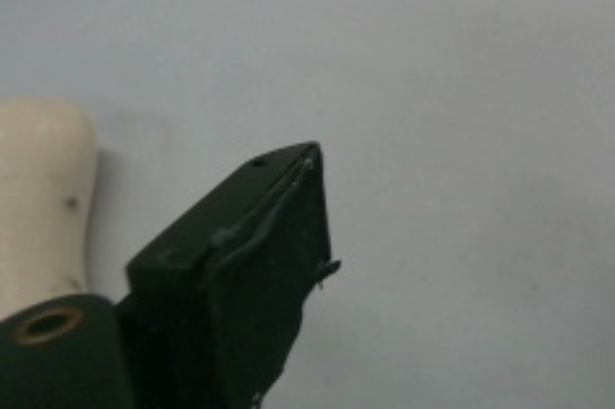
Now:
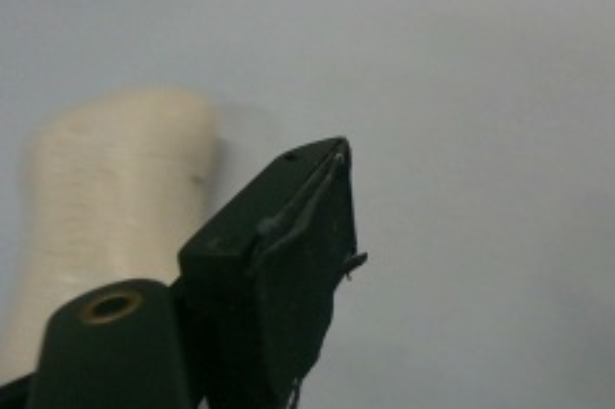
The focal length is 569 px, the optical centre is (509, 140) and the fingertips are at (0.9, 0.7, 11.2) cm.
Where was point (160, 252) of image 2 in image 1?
[15, 293]
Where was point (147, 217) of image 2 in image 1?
out of view
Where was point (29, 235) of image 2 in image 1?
out of view
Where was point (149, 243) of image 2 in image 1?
[1, 283]
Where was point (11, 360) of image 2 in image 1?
out of view
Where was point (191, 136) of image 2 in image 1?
[63, 152]
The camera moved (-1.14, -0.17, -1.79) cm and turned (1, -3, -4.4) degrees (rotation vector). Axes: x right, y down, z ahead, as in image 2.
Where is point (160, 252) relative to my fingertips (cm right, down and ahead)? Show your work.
Same point in image 1: (15, 293)
Lens distortion: small
With the camera's turn undone = (15, 293) rotated by (-1, 3, 4.4) degrees = (53, 261)
Disparity in x = 53 - 160 = -107 px
Pixels from centre = 53 - 509 = -456 px
Depth = (focal length · move right - pixels from centre · move ahead) / disparity = (569 · (-1.14) - (-456) · (-1.79)) / (-107) = (-648.66 - 816.24) / (-107) = -1464.9 / (-107) = 13.7 cm
Right of the camera = (x - centre x) · depth / focal length = (160 - 509) · 13.7 / 569 = -8.4 cm
Down from the camera = (y - centre y) · depth / focal length = (252 - 140) · 13.7 / 569 = 2.7 cm
From the fingertips = (right, down, depth) - fingertips = (-8.4, 2.7, 13.7) - (0.9, 0.7, 11.2) = (-9.3, 2.0, 2.5) cm
Between the fingers? no
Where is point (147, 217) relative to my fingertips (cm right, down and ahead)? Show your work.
Same point in image 1: out of view, so can't triangulate
Depth by eye ≈ 14.1 cm
Right of the camera = (x - centre x) · depth / focal length = (147 - 509) · 14.1 / 569 = -9.0 cm
Down from the camera = (y - centre y) · depth / focal length = (217 - 140) · 14.1 / 569 = 1.9 cm
From the fingertips = (right, down, depth) - fingertips = (-9.0, 1.9, 14.1) - (0.9, 0.7, 11.2) = (-9.9, 1.2, 2.9) cm
Between the fingers? no
